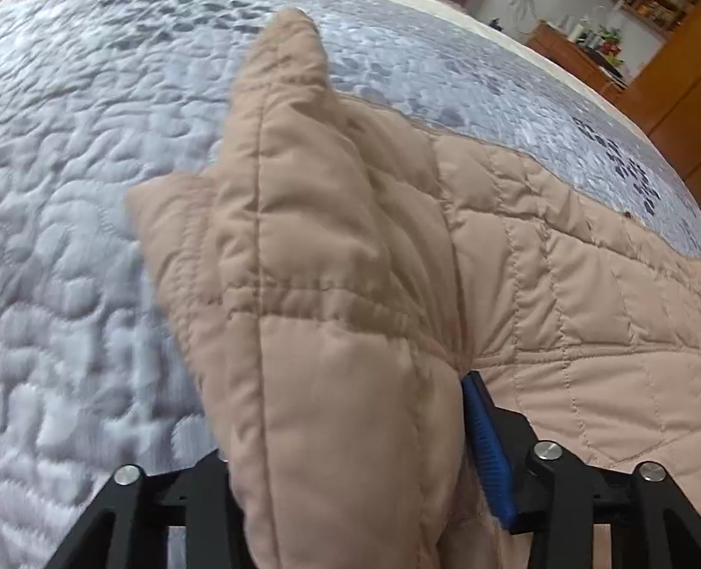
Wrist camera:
- nearer of point (x=199, y=139) and point (x=312, y=440): Point (x=312, y=440).
- lens-to-beige quilted coat at pixel (x=537, y=262) distance: 14.8 cm.
- nearer the camera, point (x=90, y=368) or point (x=371, y=486): Point (x=371, y=486).
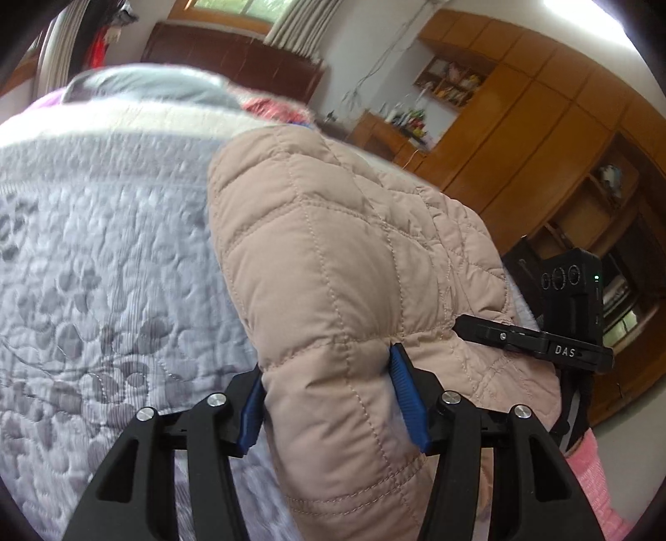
- nearer of point (x=358, y=127) and point (x=227, y=343): Point (x=227, y=343).
- lens-to-point (x=283, y=293) distance: 10.8 cm.
- nearer the camera, point (x=519, y=184) or point (x=185, y=474): Point (x=185, y=474).
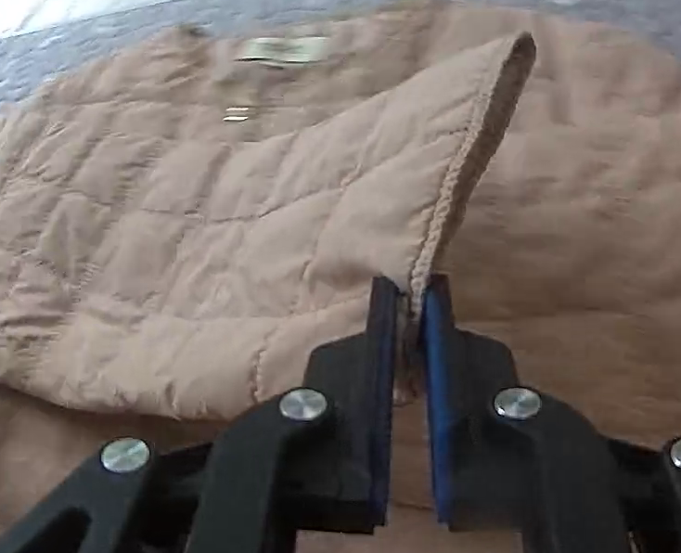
- nearer of the jacket at pixel (x=148, y=199) and point (x=496, y=426): Point (x=496, y=426).
- lens-to-point (x=535, y=155) distance: 23.4 cm.
- nearer the camera, point (x=609, y=168) or point (x=167, y=149): Point (x=609, y=168).
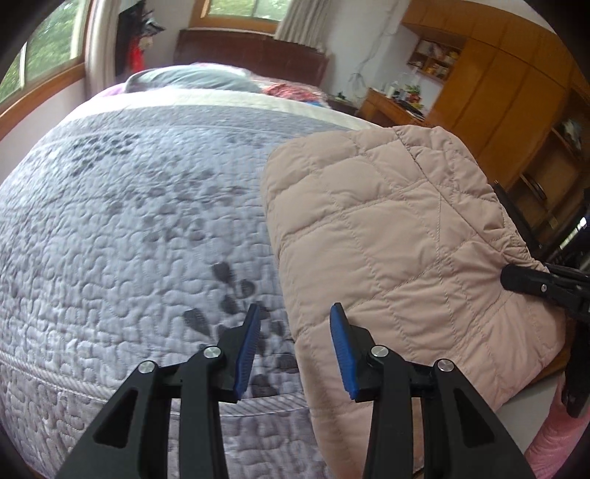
- nearer of point (x=354, y=178) and the bed at pixel (x=129, y=220): Point (x=354, y=178).
- lens-to-quilted jacket at pixel (x=387, y=240) distance: 14.7 cm.
- nearer the camera, point (x=132, y=232) or point (x=267, y=59): Point (x=132, y=232).
